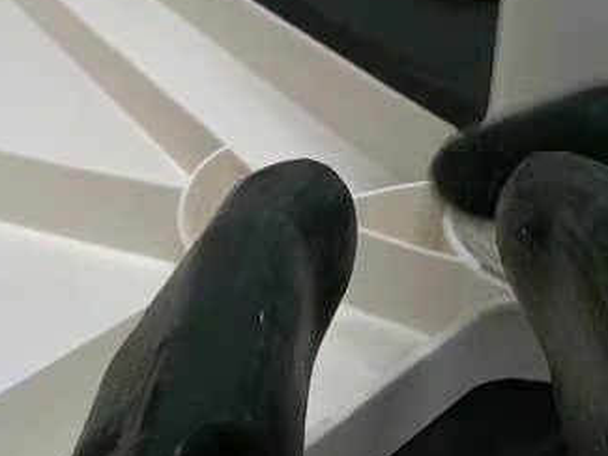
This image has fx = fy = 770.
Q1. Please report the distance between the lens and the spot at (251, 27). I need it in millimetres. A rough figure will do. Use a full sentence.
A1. The spot at (251, 27) appears at a camera distance of 257 millimeters.

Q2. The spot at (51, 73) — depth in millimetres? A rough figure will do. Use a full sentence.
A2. Along the camera's viewing axis, the spot at (51, 73) is 269 millimeters out.

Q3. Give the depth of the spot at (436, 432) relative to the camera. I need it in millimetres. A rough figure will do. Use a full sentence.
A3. Relative to the camera, the spot at (436, 432) sits at a depth of 159 millimeters.

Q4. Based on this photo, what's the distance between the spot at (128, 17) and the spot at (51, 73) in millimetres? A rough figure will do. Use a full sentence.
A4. The distance separating the spot at (128, 17) and the spot at (51, 73) is roughly 41 millimeters.

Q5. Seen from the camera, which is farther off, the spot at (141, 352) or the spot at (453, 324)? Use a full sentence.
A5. Of the spot at (141, 352) and the spot at (453, 324), the one farther from the camera is the spot at (453, 324).

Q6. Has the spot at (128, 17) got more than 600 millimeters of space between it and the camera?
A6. no

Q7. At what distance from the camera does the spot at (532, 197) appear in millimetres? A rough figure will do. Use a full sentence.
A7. The estimated depth of the spot at (532, 197) from the camera is 86 millimeters.

